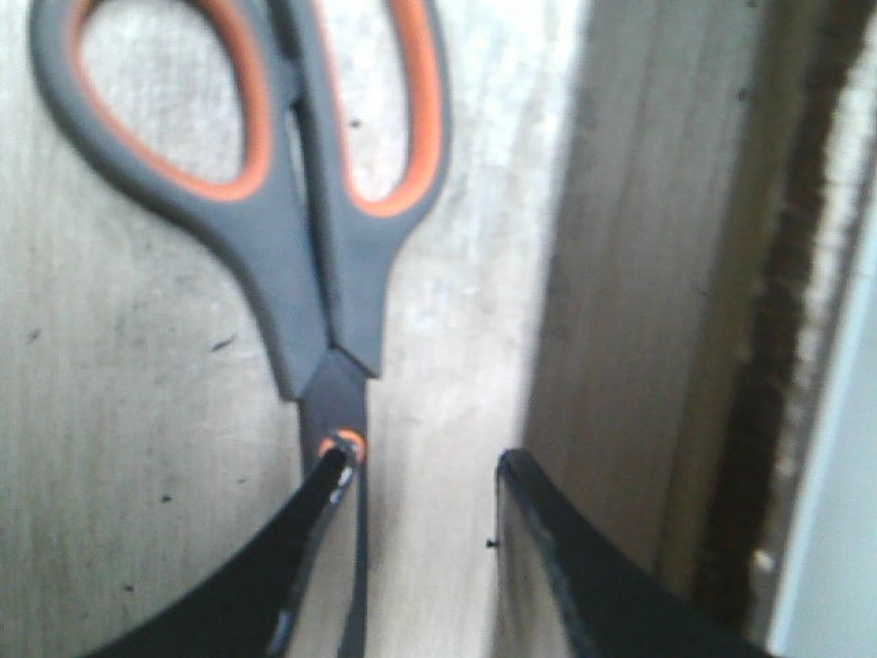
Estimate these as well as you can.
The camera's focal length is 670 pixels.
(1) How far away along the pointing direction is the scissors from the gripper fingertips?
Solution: About 5.2 cm
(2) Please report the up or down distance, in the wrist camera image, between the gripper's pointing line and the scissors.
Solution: 2.8 cm up
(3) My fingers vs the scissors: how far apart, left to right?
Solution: 3.1 cm left
